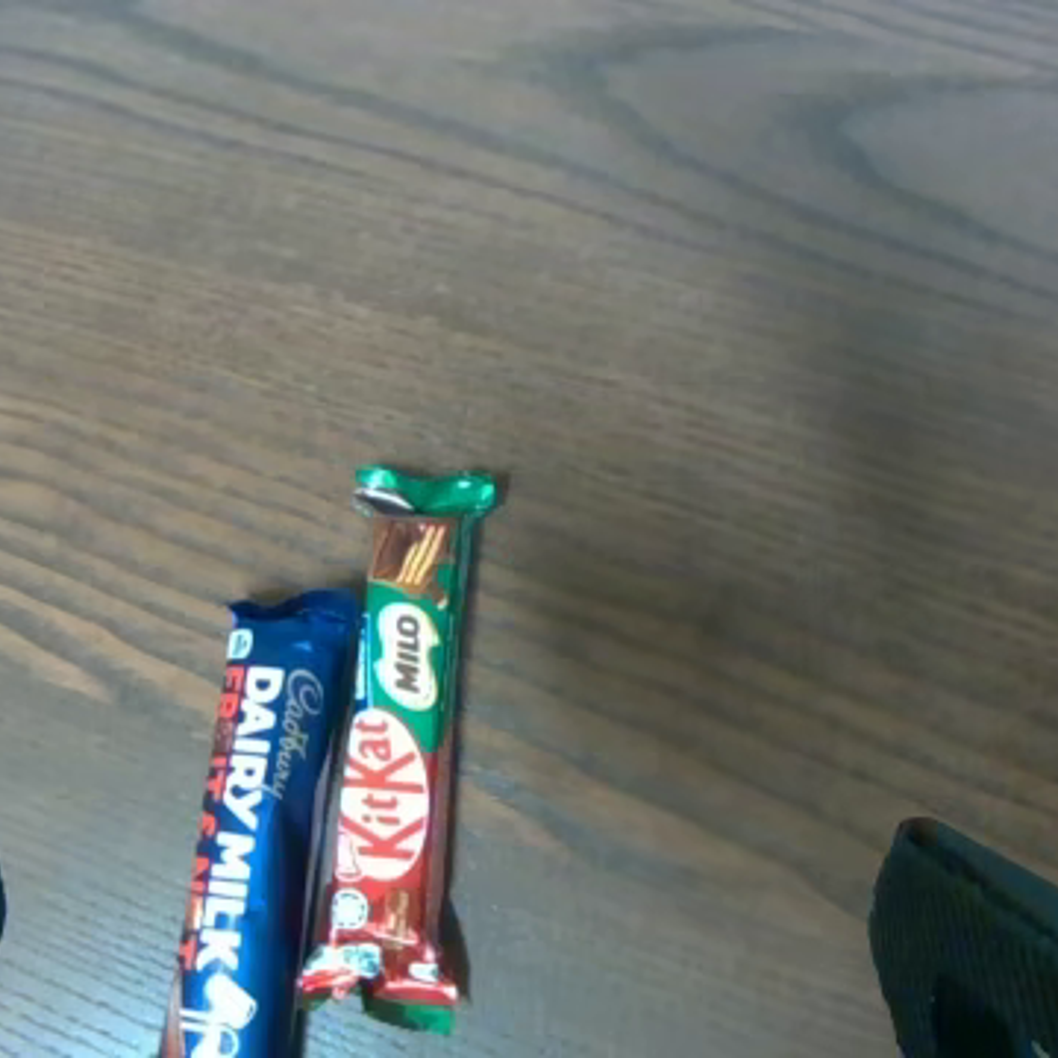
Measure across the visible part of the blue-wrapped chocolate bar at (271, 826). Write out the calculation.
Physical span ~ 2.8 cm
Opposite edges: (202, 815), (315, 834)
Apparent span = sqrt((315 - 202)**2 + (834 - 815)**2) = 115 px
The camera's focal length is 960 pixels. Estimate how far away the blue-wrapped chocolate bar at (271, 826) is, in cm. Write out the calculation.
Distance = focal length * physical span / apparent span = 960 * 2.8 / 115 = 23.4 cm
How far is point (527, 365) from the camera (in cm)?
29.5
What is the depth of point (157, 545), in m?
0.286
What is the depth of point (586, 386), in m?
0.291
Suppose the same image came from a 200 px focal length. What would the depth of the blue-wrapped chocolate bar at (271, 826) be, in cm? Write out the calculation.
Distance = focal length * physical span / apparent span = 200 * 2.8 / 115 = 4.9 cm
